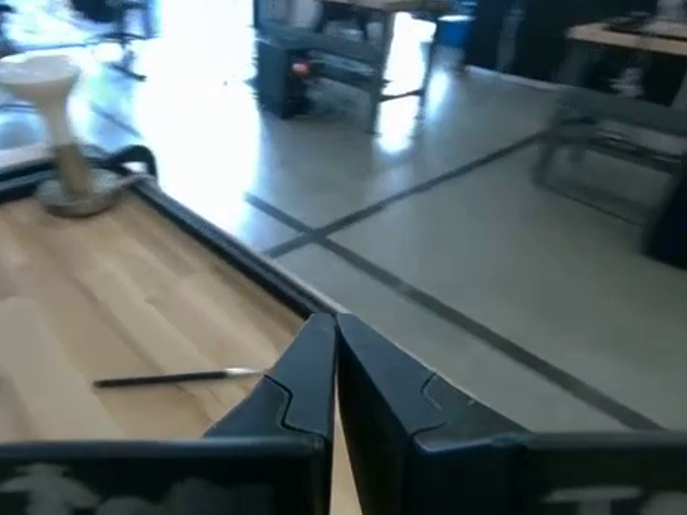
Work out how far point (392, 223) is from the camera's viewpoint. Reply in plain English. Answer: In this image, the depth of point (392, 223) is roughly 234.0 cm.
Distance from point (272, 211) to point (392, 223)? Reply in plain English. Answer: Going straight from point (392, 223) to point (272, 211) covers 57.3 cm.
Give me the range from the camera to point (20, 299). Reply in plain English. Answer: The camera is separated from point (20, 299) by 43.0 cm.
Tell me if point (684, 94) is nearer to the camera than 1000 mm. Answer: no
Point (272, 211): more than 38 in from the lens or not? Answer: yes
